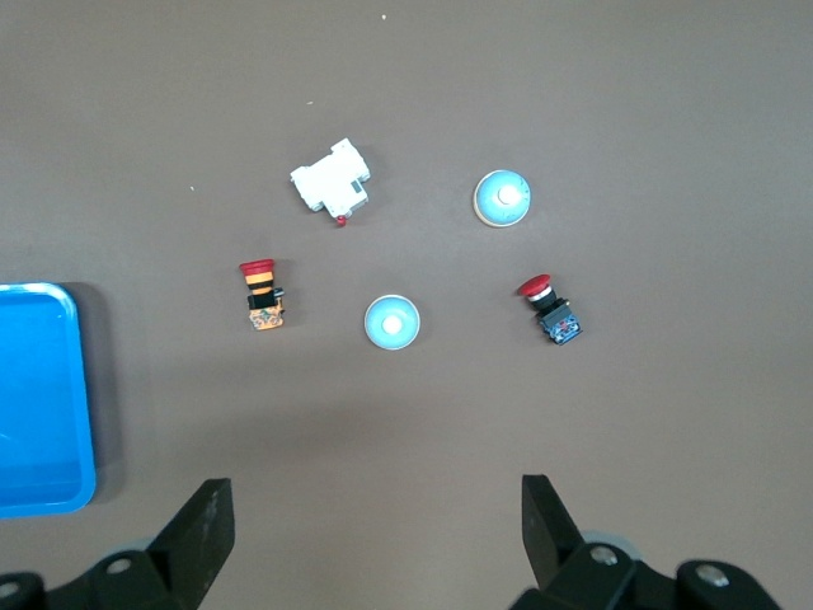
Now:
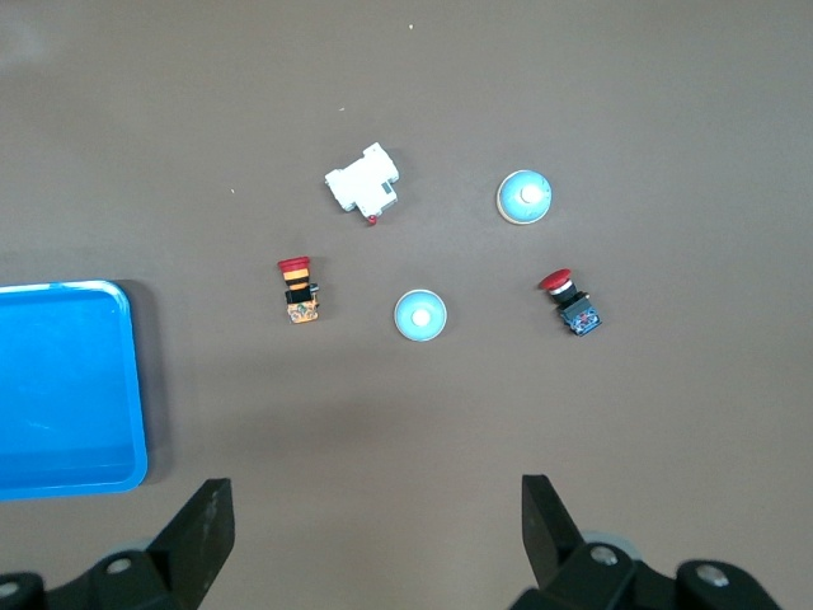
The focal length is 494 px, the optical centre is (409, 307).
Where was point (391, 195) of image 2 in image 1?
[362, 194]
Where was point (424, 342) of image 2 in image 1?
[396, 350]
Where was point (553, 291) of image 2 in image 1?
[532, 298]
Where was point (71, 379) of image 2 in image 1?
[13, 390]
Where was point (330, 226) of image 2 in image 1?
[297, 227]
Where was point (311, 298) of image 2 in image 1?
[276, 303]
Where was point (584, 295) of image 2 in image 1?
[565, 302]
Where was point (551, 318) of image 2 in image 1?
[530, 326]
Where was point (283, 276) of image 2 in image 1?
[246, 280]
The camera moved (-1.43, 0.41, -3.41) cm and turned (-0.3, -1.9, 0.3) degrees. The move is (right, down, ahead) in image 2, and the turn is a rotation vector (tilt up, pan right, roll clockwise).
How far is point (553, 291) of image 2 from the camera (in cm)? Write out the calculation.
In image 1: (532, 298)
Lens distortion: small
Without the rotation = (532, 298) rotated by (0.3, 1.9, -0.3) degrees = (550, 295)
Parallax in y = 295 - 291 = 4 px, too small to triangulate
Depth: about 58.3 cm
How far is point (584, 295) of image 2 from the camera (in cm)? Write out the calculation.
In image 1: (565, 302)
Lens distortion: small
Without the rotation = (565, 302) rotated by (0.3, 1.9, -0.3) degrees = (583, 298)
Parallax in y = 298 - 295 = 3 px, too small to triangulate
Depth: about 58.6 cm
